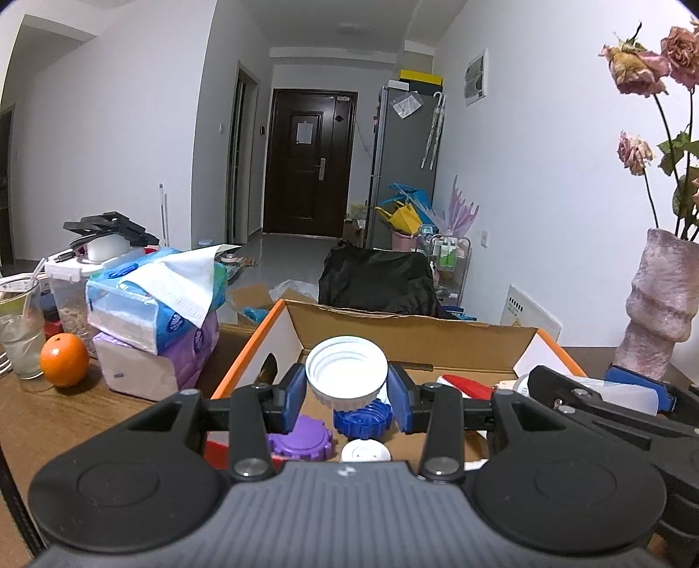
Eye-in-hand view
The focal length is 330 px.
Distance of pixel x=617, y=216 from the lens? 0.67 m
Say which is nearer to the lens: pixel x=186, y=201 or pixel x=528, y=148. pixel x=528, y=148
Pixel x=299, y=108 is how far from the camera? 3.88 m
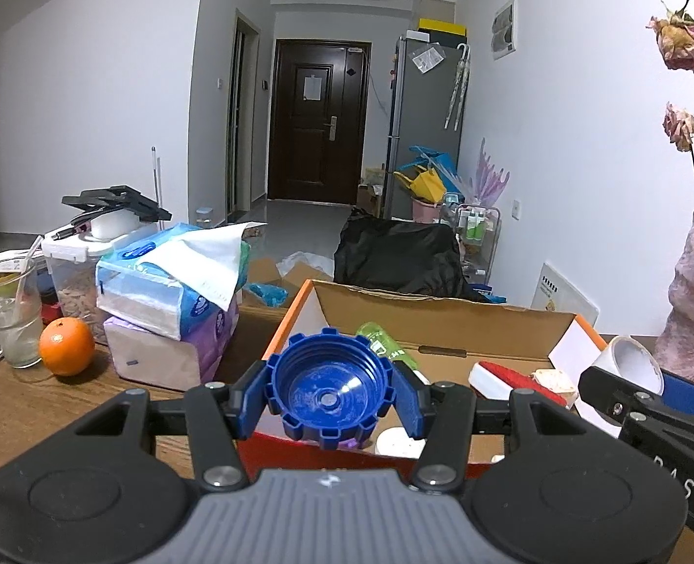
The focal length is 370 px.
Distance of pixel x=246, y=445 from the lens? 0.20 m
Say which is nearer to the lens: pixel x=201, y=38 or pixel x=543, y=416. pixel x=543, y=416
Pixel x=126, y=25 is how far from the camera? 1.80 m
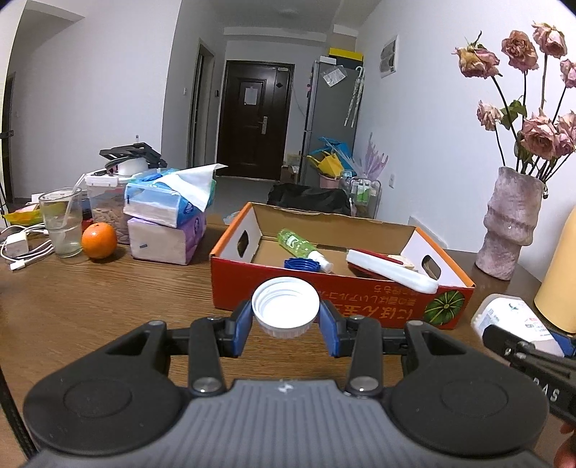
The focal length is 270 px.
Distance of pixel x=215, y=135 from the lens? 4.16 m
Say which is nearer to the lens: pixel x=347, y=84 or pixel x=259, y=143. pixel x=347, y=84
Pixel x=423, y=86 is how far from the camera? 1.26 m
